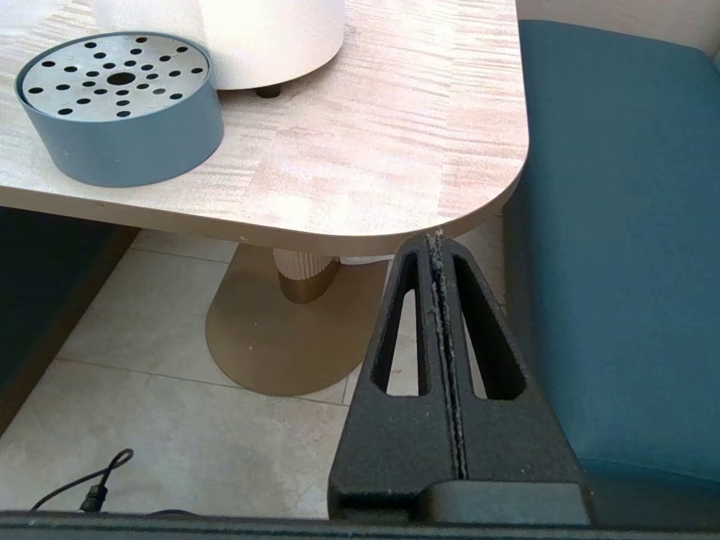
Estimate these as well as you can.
checking depth order, the spot at pixel x=180, y=97 or the spot at pixel x=538, y=82 nearer the camera?
1. the spot at pixel x=538, y=82
2. the spot at pixel x=180, y=97
Answer: 2.
checking depth order, the spot at pixel x=409, y=25 or the spot at pixel x=19, y=283 nearer the camera?
1. the spot at pixel x=409, y=25
2. the spot at pixel x=19, y=283
Answer: 1.
checking depth order, the spot at pixel x=703, y=253 or the spot at pixel x=194, y=187 nearer the camera?
1. the spot at pixel x=703, y=253
2. the spot at pixel x=194, y=187
Answer: 2.
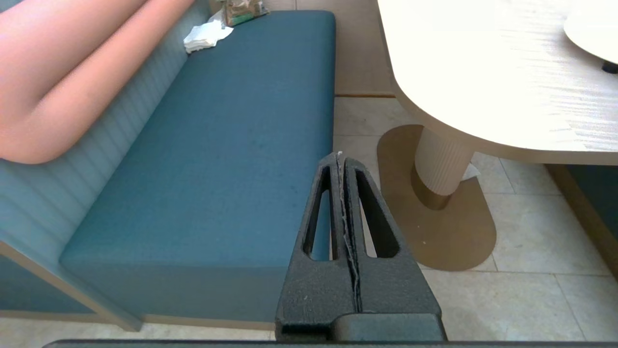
checking depth order, the spot at pixel x=488, y=35 or the spot at pixel x=137, y=107 nearer the camera?
1. the spot at pixel x=488, y=35
2. the spot at pixel x=137, y=107
Answer: 1.
checking depth order, the spot at pixel x=600, y=71 or the spot at pixel x=34, y=246 nearer the camera?
1. the spot at pixel x=34, y=246
2. the spot at pixel x=600, y=71
Answer: 2.
checking depth order, the spot at pixel x=68, y=134 or the spot at pixel x=360, y=149 nearer the camera?
1. the spot at pixel x=68, y=134
2. the spot at pixel x=360, y=149
Answer: 1.
